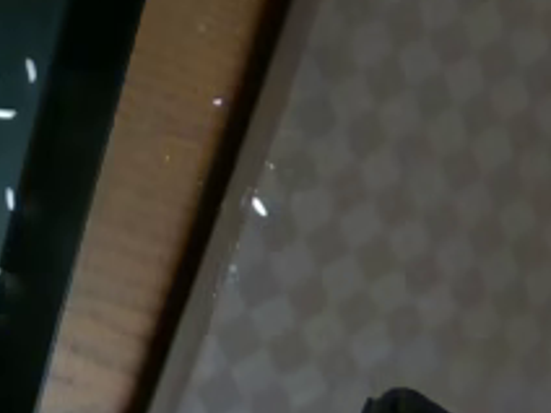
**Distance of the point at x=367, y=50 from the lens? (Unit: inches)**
It's about 10.4in away.

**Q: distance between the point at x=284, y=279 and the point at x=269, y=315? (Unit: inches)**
Approximately 0.5in.

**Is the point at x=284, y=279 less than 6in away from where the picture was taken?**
Nope

